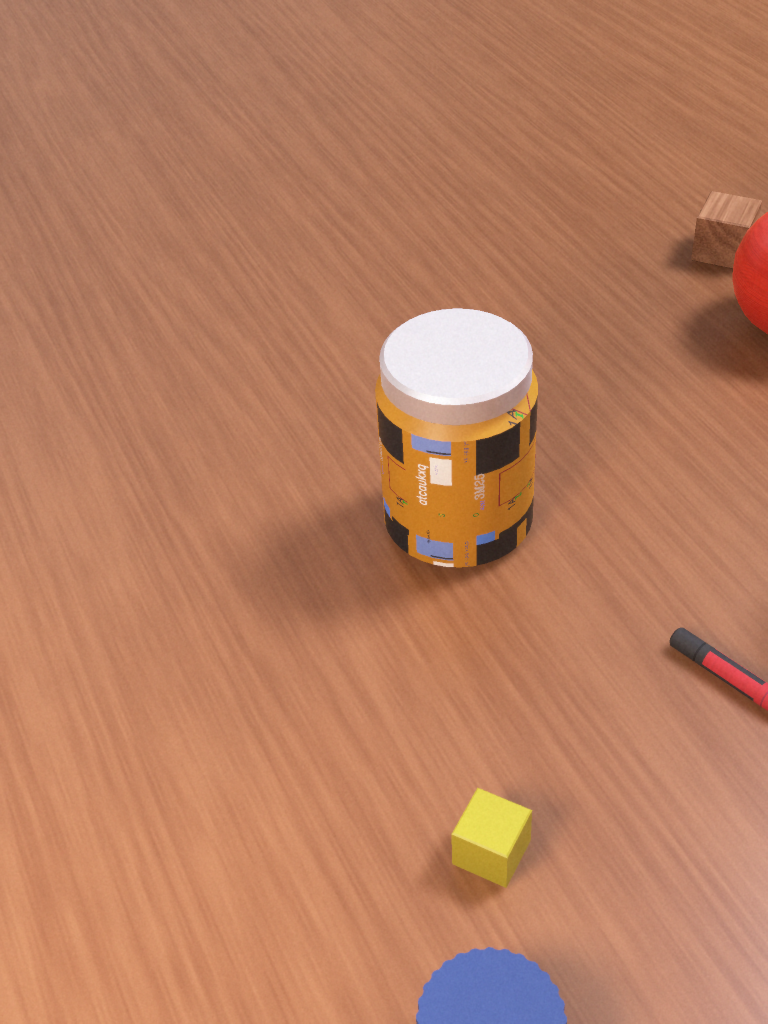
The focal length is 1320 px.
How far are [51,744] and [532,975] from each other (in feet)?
0.757

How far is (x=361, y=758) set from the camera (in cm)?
54.9

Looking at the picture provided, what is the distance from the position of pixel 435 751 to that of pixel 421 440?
131mm

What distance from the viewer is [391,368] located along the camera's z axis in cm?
56.4

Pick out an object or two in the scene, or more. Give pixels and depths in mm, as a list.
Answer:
- cube [723, 227]: 764 mm

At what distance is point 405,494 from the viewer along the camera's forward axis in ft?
1.949

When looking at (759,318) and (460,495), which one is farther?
(759,318)

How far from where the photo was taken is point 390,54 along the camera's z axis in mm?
997

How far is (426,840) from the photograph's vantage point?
1.706ft

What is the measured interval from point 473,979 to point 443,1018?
0.017 m

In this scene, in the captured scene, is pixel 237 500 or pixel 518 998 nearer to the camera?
pixel 518 998

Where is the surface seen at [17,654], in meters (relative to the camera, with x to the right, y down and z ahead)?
(-0.165, 0.064, 0.598)

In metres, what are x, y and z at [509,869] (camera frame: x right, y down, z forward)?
(0.047, 0.134, 0.497)

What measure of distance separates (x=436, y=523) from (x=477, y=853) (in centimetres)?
15.9

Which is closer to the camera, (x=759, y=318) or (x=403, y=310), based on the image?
(x=759, y=318)

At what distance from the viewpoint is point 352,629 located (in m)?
0.598

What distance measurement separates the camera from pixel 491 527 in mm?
600

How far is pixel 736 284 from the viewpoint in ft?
2.339
